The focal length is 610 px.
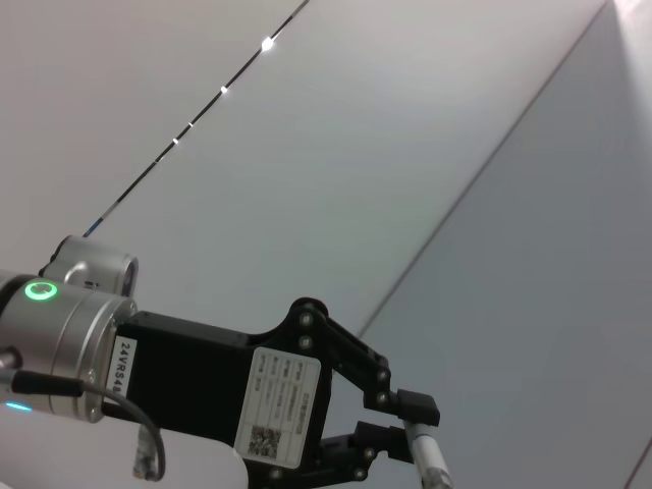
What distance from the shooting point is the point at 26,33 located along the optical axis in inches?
25.85

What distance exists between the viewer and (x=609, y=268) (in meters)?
0.645

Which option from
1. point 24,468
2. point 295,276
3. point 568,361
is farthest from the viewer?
point 295,276

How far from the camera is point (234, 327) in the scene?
77.2cm

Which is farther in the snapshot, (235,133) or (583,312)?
(235,133)

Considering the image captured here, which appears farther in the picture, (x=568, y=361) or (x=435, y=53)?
(x=435, y=53)

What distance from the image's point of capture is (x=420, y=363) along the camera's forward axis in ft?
2.396

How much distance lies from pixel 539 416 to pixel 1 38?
25.94 inches

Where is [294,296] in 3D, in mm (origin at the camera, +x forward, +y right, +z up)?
(804, -50, -67)

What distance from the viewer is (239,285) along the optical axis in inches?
30.42

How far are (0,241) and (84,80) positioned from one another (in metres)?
0.195

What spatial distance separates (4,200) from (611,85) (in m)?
0.778

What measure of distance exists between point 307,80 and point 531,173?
32.7cm

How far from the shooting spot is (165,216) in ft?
2.408

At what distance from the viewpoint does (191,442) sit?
0.749 metres

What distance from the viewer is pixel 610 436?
1.725 ft

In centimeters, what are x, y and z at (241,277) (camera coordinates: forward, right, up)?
(77.4, -11.4, -4.0)
